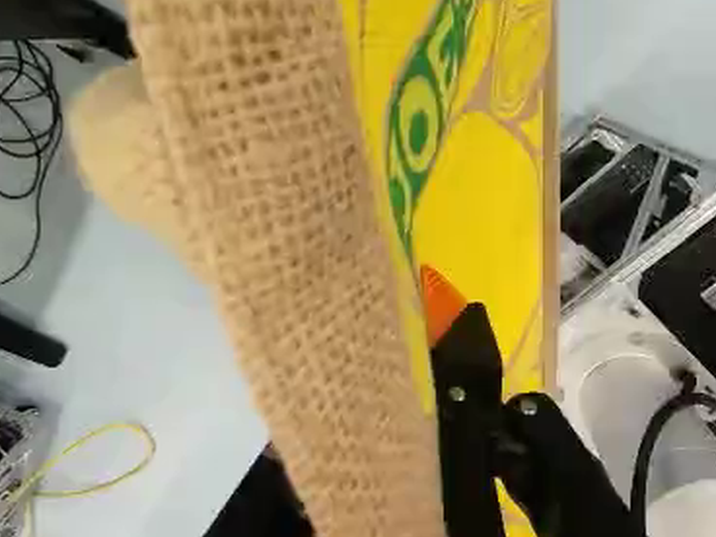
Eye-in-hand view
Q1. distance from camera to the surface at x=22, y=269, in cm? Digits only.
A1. 124.7

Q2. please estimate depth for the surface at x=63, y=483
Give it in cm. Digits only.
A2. 159.1

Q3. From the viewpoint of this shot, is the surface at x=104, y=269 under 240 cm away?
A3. yep

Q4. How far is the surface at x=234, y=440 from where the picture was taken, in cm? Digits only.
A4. 143.1

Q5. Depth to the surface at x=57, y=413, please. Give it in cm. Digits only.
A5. 145.5

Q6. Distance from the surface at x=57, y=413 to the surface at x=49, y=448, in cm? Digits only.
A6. 14.4

